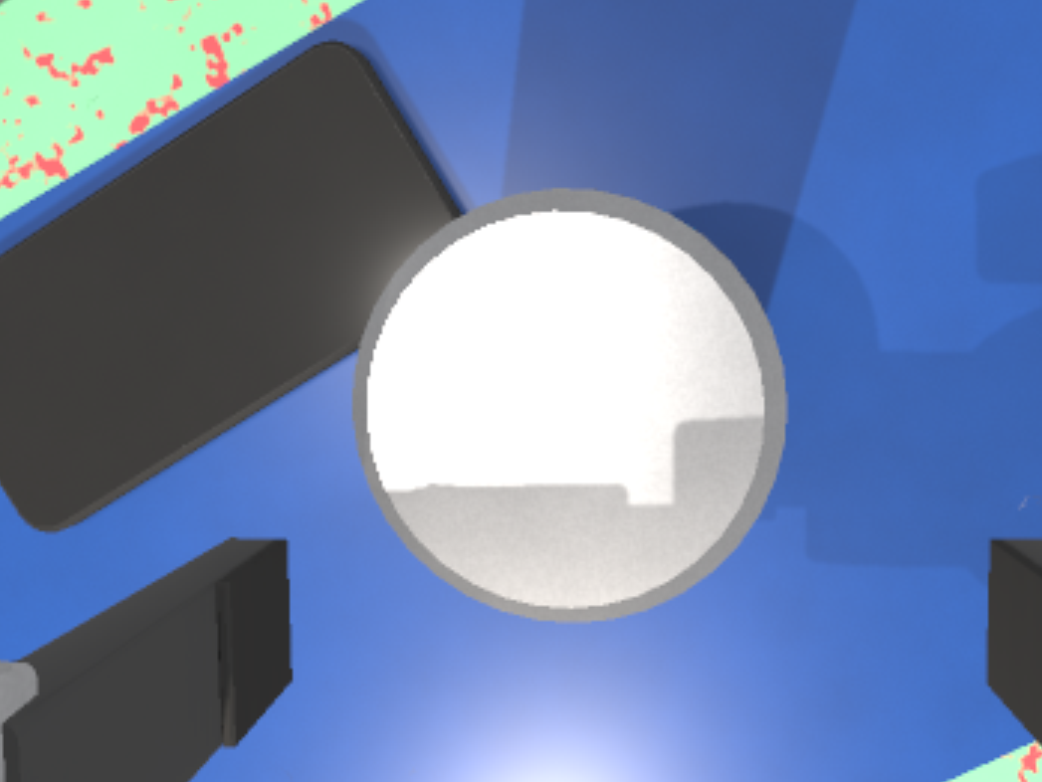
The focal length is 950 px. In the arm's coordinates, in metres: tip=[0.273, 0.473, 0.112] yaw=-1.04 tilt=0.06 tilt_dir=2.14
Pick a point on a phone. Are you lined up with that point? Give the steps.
Phone: at (186, 288)
Spot straight below the gripper: (641, 576)
Error right in the picture ≈ -0.132 m
Error up in the picture ≈ 0.047 m
Picture right, in the arm's axes = (cos(yaw), sin(yaw)) = (cos(-1.04), sin(-1.04)) = (0.506, -0.862)
Picture up, in the arm's axes = (-sin(yaw), cos(yaw)) = (0.862, 0.506)
Move = error right × picture right + error up × picture up = -0.132 × (0.506, -0.862) + 0.047 × (0.862, 0.506) = (-0.026, 0.138) m
New position = tip + move = (0.273, 0.473) + (-0.026, 0.138) = (0.247, 0.611) m
Distance to move = √((-0.026)² + 0.138²) = 0.140 m
Lined up (within 0.02 m)? 0.140 ≥ 0.02, so no
